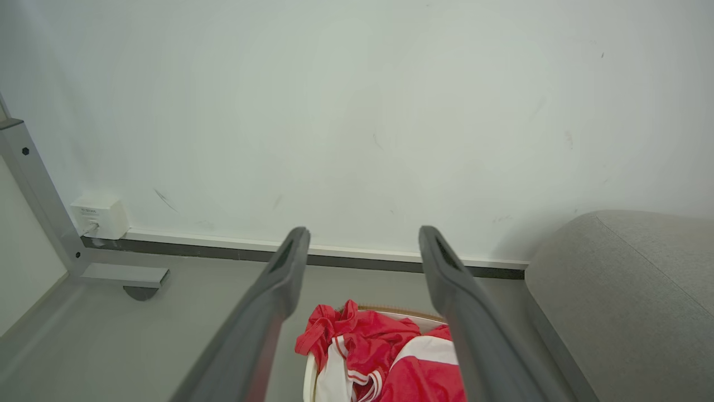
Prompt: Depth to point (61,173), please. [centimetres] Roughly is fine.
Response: roughly 59 centimetres

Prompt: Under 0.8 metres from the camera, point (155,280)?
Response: yep

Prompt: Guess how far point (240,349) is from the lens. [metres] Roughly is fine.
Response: roughly 0.06 metres

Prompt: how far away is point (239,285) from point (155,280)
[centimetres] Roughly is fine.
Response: roughly 18 centimetres

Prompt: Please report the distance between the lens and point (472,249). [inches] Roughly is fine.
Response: roughly 31 inches

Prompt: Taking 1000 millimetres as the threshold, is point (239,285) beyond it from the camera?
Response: nope

